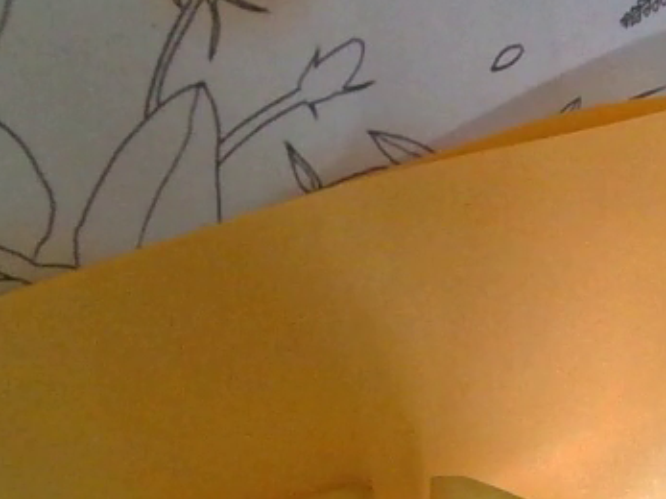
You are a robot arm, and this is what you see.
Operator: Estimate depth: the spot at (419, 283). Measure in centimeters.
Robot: From where the picture was taken, the spot at (419, 283) is about 8.1 centimeters away.
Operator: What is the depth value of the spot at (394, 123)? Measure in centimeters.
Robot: Measured from the camera, the spot at (394, 123) is 7.6 centimeters away.
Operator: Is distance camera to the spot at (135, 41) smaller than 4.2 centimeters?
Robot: No
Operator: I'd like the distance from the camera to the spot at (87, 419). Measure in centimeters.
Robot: The z-distance from the camera to the spot at (87, 419) is 7.1 centimeters.
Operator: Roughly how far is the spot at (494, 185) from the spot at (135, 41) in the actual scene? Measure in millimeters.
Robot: Between the spot at (494, 185) and the spot at (135, 41), the distance is 40 millimeters.
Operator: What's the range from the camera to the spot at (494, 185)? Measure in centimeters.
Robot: The distance between the lens and the spot at (494, 185) is 8.1 centimeters.
